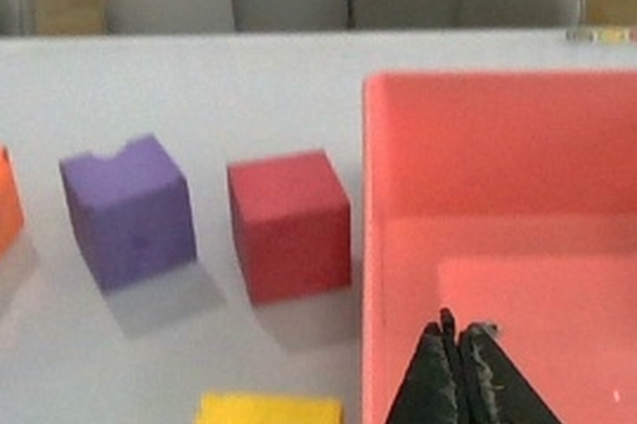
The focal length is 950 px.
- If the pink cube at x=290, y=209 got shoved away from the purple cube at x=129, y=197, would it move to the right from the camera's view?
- Yes.
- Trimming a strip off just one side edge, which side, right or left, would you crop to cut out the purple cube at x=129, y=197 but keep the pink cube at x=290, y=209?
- Left.
